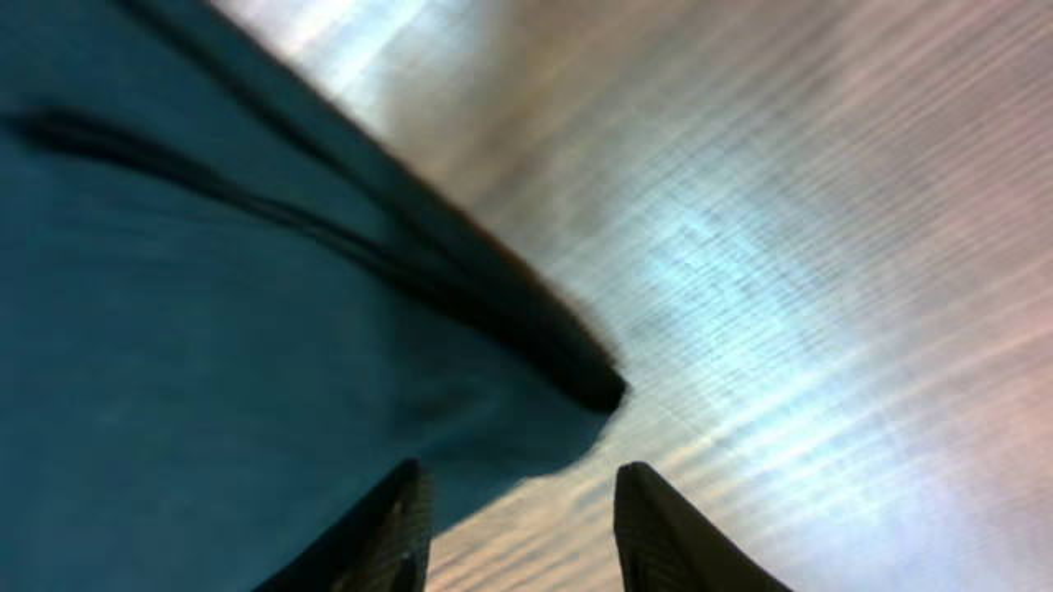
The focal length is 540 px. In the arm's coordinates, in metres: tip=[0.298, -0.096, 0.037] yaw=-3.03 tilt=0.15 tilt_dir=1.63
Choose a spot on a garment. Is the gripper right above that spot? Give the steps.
Garment: pixel (232, 369)
Where the gripper would land: (523, 334)
Error right in the image ≈ -0.078 m
Error up in the image ≈ -0.014 m
Image right, in the arm's axes = (cos(yaw), sin(yaw)) = (cos(-3.03), sin(-3.03)) = (-0.994, -0.111)
Image up, in the arm's axes = (-sin(yaw), cos(yaw)) = (0.111, -0.994)
Move = error right × image right + error up × image up = -0.078 × (-0.994, -0.111) + (-0.014) × (0.111, -0.994) = (0.076, 0.023) m
New position = tip + move = (0.298, -0.096) + (0.076, 0.023) = (0.374, -0.073) m
Length of the move = √(0.076² + 0.023²) = 0.079 m
Lined up (within 0.02 m)? 0.079 ≥ 0.02, so no
